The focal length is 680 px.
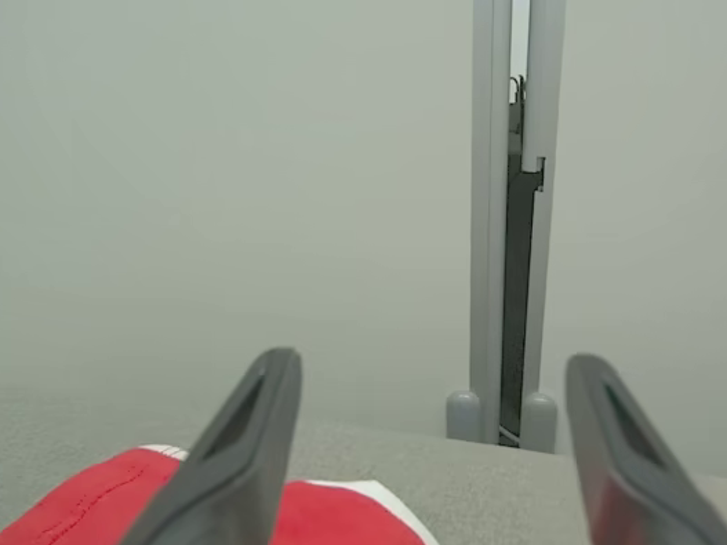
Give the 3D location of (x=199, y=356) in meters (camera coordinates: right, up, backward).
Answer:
(-0.204, -0.107, -0.874)

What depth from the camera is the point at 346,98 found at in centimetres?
71.4

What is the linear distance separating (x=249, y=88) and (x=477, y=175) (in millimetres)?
258

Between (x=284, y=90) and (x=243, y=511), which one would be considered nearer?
(x=243, y=511)

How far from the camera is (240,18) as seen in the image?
72.9 cm

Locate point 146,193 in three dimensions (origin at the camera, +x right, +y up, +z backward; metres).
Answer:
(-0.248, 0.089, -0.830)

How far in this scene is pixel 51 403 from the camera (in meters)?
0.52

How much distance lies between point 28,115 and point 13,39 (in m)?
0.08

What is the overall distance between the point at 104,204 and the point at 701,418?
0.73 meters

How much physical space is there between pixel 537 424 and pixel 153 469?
558 millimetres

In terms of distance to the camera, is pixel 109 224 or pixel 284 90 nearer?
pixel 284 90

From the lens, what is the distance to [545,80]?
65.4 centimetres

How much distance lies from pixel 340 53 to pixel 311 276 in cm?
24.0

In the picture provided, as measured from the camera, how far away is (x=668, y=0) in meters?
0.60

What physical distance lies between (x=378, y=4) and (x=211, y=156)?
0.25 m

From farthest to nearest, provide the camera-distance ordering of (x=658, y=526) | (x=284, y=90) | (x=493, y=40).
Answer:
(x=284, y=90)
(x=493, y=40)
(x=658, y=526)

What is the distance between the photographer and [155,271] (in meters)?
0.86

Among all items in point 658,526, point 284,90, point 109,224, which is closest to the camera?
point 658,526

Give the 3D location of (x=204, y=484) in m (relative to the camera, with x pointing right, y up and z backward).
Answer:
(-0.018, -0.025, -0.080)

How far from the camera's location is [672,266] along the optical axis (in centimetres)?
65.9

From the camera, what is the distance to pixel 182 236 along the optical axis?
2.722ft

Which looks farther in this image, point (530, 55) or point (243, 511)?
point (530, 55)

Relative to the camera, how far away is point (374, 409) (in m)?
0.81
